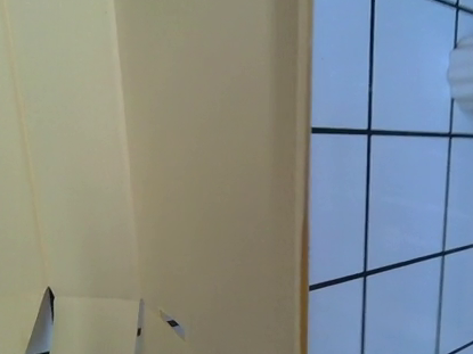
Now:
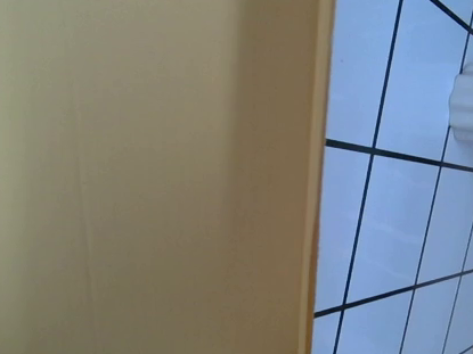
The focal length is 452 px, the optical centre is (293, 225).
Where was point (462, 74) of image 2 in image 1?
[456, 49]
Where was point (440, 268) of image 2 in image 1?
[471, 234]
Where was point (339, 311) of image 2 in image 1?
[361, 277]
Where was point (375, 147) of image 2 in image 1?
[371, 128]
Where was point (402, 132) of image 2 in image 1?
[400, 111]
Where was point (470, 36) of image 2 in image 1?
[459, 13]
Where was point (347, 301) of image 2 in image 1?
[367, 268]
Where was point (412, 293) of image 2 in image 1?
[441, 259]
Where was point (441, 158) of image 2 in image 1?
[449, 130]
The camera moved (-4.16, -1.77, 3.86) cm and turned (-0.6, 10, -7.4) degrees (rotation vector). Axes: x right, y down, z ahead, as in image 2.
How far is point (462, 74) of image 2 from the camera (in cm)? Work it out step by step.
Match in image 1: (456, 49)
Lens distortion: small
Without the rotation = (456, 49) rotated by (0.6, -10, 7.4) degrees = (392, 69)
Disparity in x = 392 − 462 = -70 px
Pixels from centre = 392 − 293 = 99 px
Depth = (focal length × move right − pixels from centre × move ahead) ÷ disparity = (452 × (-4.16) − 99 × 3.86) ÷ (-70) = (-1880.32 − 382.14) ÷ (-70) = -2262.46 ÷ (-70) = 32.3 cm
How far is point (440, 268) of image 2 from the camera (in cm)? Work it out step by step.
Match in image 1: (471, 234)
Lens distortion: small
Without the rotation = (471, 234) rotated by (0.6, -10, 7.4) degrees = (383, 246)
Disparity in x = 383 − 440 = -57 px
Pixels from centre = 383 − 293 = 90 px
Depth = (focal length × move right − pixels from centre × move ahead) ÷ disparity = (452 × (-4.16) − 90 × 3.86) ÷ (-57) = (-1880.32 − 347.4) ÷ (-57) = -2227.72 ÷ (-57) = 39.1 cm
